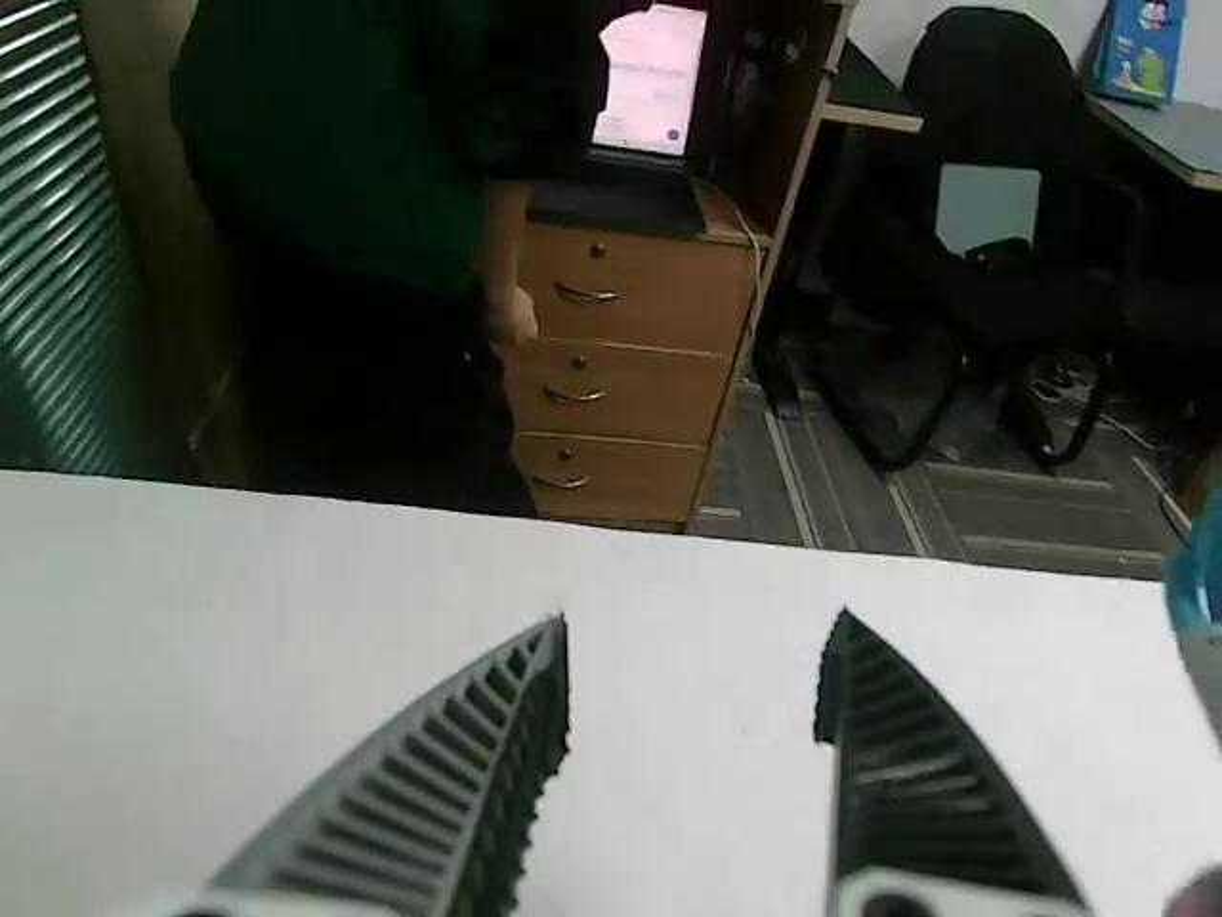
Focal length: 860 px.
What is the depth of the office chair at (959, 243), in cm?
155.4
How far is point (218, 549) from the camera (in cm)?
49.5
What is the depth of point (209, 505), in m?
0.52
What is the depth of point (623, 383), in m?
1.24
